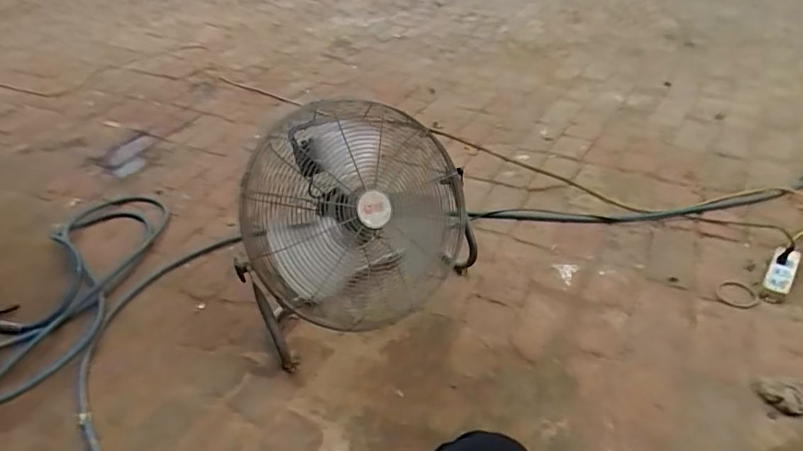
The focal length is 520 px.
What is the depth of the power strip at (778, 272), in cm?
125.1
